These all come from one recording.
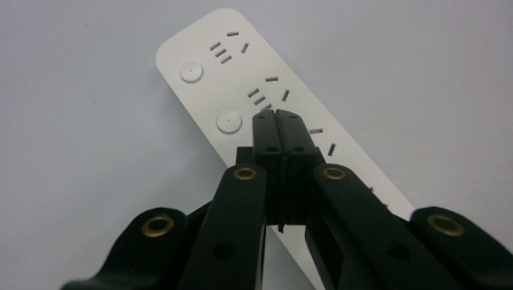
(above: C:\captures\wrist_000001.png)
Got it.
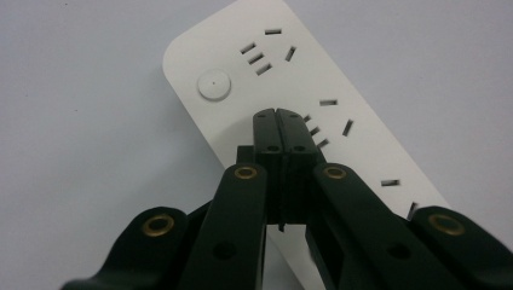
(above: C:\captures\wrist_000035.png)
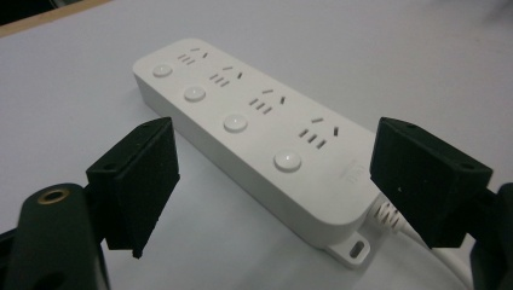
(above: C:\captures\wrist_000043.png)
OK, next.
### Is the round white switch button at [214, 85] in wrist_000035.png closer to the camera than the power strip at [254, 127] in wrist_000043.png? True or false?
true

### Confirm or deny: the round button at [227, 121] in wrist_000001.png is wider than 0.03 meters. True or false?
false

